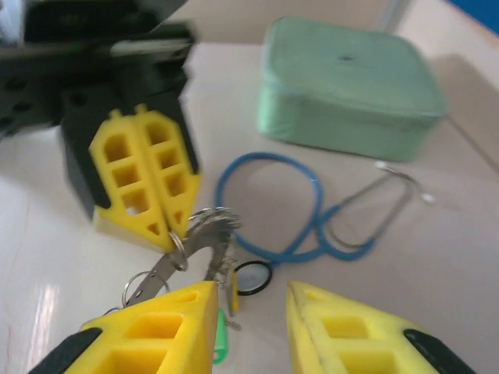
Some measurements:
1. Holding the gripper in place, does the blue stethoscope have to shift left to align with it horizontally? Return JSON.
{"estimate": true}
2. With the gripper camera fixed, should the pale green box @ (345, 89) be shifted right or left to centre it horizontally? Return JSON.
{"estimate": "left"}
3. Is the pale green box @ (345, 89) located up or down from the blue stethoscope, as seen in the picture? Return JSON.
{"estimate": "up"}
